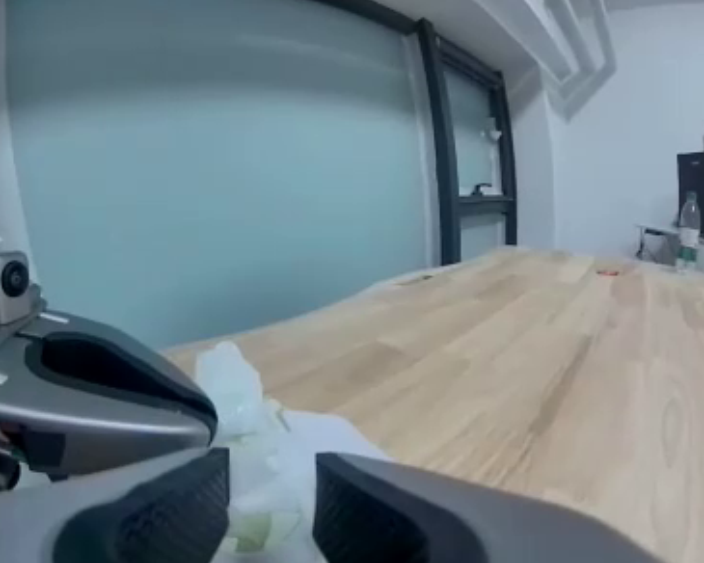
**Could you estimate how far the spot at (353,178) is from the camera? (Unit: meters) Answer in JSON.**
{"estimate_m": 1.115}

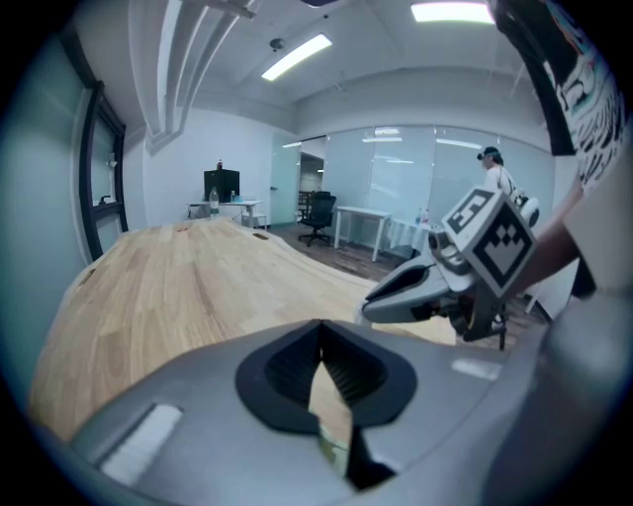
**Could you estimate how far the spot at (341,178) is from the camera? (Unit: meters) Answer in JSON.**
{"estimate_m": 3.184}

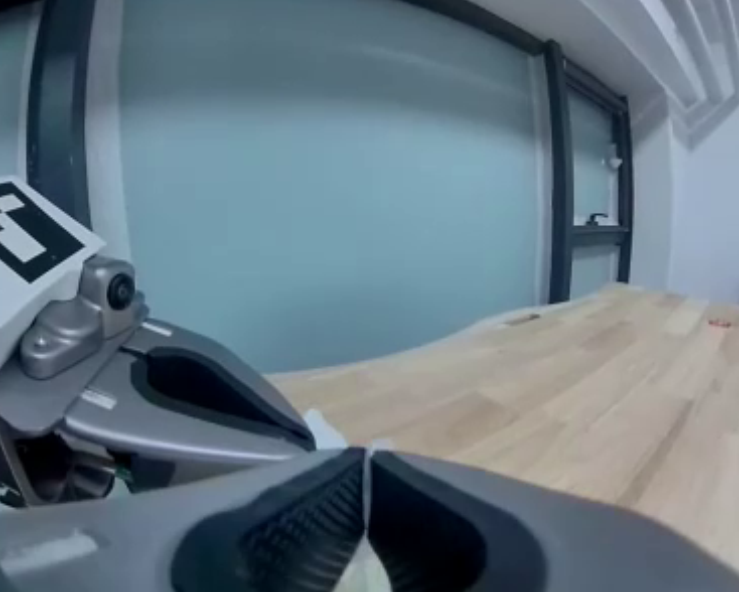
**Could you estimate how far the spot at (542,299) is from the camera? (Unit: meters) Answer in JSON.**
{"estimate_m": 1.389}

